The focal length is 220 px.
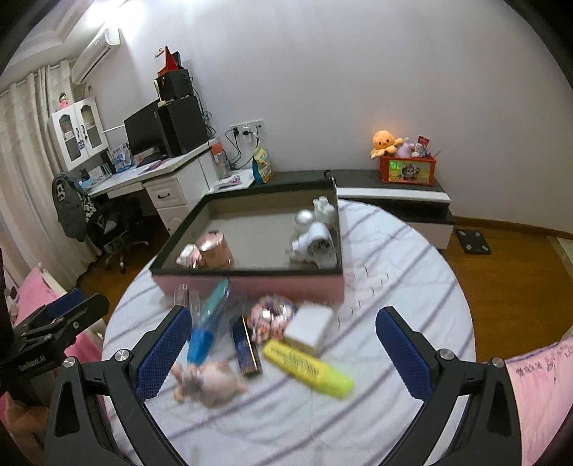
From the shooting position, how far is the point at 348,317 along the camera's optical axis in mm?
241

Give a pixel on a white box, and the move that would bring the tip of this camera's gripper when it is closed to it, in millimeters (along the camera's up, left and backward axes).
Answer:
(310, 324), offset (-48, -29, -96)

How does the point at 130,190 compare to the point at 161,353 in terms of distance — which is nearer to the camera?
the point at 161,353

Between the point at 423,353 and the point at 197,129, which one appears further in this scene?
the point at 197,129

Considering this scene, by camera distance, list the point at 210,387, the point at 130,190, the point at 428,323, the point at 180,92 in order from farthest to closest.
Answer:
the point at 130,190, the point at 180,92, the point at 428,323, the point at 210,387

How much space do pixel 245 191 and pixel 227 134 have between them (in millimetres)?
1206

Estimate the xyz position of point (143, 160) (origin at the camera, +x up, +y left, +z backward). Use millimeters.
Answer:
(749, 1219, -1551)

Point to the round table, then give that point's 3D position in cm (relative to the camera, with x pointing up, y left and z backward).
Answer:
(401, 251), at (-0.8, -18.1, -30.1)

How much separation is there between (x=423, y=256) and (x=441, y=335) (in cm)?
13.2

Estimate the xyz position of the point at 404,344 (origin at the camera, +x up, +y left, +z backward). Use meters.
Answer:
(-0.041, -0.051, -0.075)

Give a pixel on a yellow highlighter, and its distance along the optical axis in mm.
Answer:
[308,368], 193 mm

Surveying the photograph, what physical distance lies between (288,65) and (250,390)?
4.857ft

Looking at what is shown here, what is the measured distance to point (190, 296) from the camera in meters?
0.283

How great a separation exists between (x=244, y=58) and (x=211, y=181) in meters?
0.888

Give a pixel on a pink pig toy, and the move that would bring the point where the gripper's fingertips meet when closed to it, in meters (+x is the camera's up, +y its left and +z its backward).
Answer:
(208, 382), offset (-0.096, 0.073, -0.048)

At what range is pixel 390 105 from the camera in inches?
39.60

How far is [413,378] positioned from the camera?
6.4 centimetres

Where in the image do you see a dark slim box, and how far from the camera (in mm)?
[246, 347], 224 mm

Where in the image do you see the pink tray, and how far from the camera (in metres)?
[251,287], 0.266 metres

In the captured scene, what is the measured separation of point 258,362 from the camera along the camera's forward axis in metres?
0.213

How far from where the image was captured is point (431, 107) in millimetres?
910

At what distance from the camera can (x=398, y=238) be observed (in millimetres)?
324

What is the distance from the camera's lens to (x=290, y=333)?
0.222 meters
